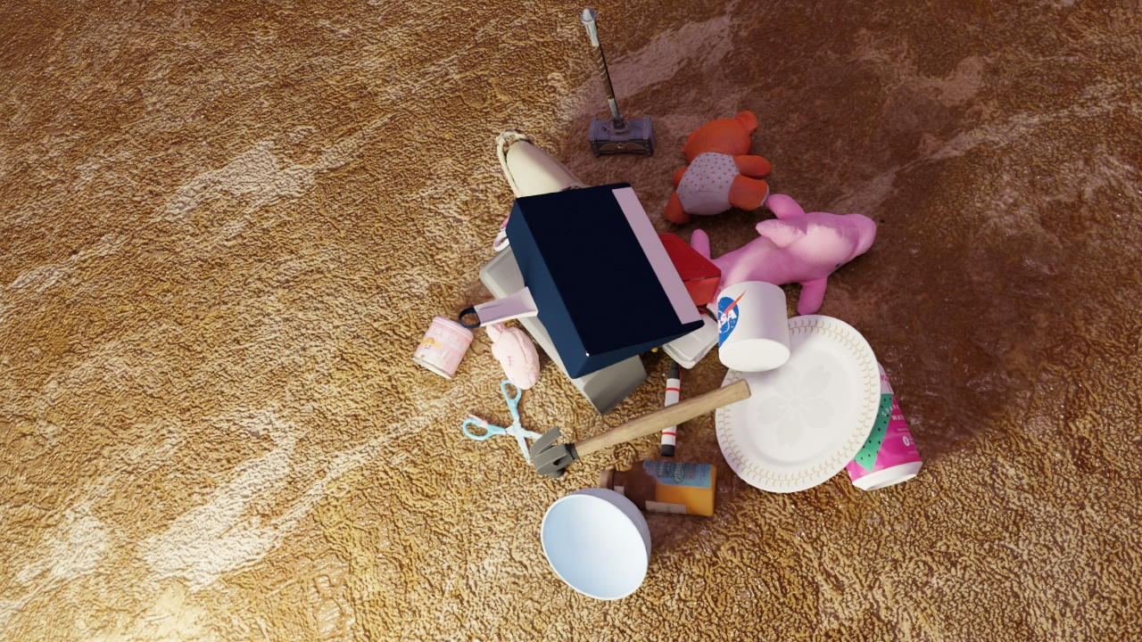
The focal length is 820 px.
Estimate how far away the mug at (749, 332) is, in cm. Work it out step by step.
Edges: (753, 281), (753, 372)
Real size across the view ~ 12.4 cm
Size in pixels = 372 - 281 = 91 px
Depth = focal length * real size / size in pixels = 820 * 12.4 / 91 = 111.7 cm
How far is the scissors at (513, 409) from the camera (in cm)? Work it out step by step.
Edges: (462, 427), (530, 457)
Real size across the view ~ 11.1 cm
Size in pixels = sqrt((530 - 462)**2 + (457 - 427)**2) = 74 px
Depth = focal length * real size / size in pixels = 820 * 11.1 / 74 = 123.0 cm
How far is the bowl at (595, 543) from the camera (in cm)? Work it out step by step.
Edges: (595, 487), (595, 599)
Real size across the view ~ 14.8 cm
Size in pixels = 599 - 487 = 112 px
Depth = focal length * real size / size in pixels = 820 * 14.8 / 112 = 108.4 cm
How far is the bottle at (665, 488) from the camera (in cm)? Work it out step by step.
Edges: (599, 480), (716, 490)
Real size across the view ~ 15.7 cm
Size in pixels = sqrt((716 - 599)**2 + (490 - 480)**2) = 117 px
Depth = focal length * real size / size in pixels = 820 * 15.7 / 117 = 110.0 cm
